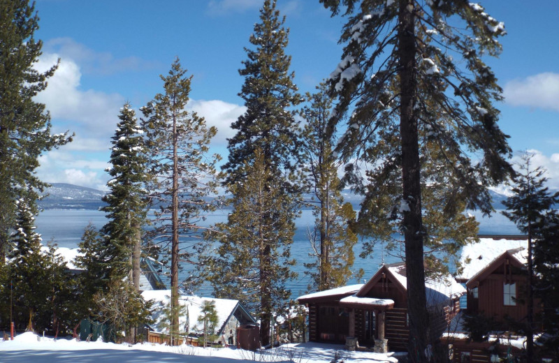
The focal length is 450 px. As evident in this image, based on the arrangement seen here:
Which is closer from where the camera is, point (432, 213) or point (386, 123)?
point (386, 123)

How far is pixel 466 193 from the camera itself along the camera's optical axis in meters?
10.0

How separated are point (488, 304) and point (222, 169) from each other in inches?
739

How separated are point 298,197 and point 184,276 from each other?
3664 cm

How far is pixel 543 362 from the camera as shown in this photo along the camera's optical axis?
968cm

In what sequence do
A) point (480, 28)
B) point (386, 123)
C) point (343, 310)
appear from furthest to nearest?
point (343, 310), point (386, 123), point (480, 28)

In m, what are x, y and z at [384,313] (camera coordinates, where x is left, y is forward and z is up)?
(-5.28, 22.56, -6.62)

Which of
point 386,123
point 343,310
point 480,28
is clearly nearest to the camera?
point 480,28

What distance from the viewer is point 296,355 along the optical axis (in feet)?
61.2

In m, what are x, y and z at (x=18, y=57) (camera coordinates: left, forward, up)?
(12.71, 21.88, 6.04)

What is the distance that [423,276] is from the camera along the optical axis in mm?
9977

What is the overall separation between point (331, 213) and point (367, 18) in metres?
21.4

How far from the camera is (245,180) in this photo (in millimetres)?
29234

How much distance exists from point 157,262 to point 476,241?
1622 cm

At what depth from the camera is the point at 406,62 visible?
33.4 ft

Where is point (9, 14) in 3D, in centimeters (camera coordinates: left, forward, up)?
(1291, 2147, 800)

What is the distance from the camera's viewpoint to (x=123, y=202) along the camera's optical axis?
20922mm

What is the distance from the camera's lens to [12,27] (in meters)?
21.7

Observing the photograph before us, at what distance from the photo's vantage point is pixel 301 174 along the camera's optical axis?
32.0 meters

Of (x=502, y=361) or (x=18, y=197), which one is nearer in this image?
(x=502, y=361)

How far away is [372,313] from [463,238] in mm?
6788

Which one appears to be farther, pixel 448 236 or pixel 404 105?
pixel 448 236

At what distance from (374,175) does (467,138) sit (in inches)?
424
